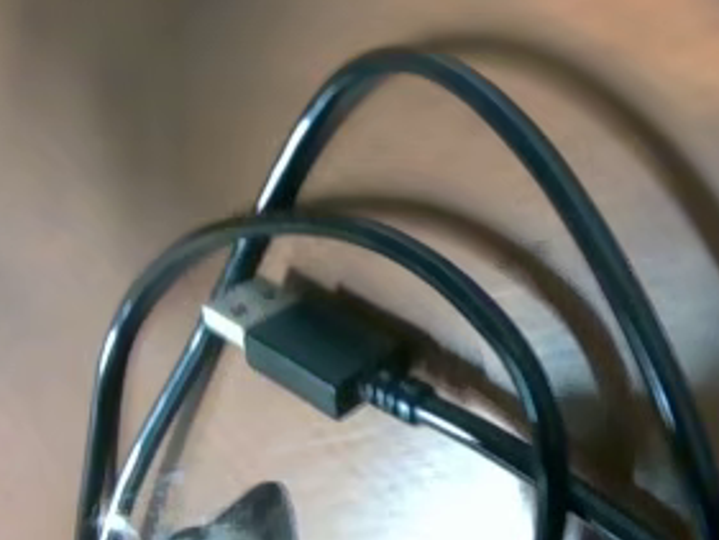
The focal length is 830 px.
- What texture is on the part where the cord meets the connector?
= It has raised ridges around it.
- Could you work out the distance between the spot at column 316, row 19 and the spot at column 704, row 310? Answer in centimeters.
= 8.4
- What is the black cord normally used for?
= Charging or transferring data
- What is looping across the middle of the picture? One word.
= Cable
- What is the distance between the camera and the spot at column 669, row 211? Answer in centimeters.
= 10.0
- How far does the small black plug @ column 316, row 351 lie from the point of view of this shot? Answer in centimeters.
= 12.9
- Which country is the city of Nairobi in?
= Kenya
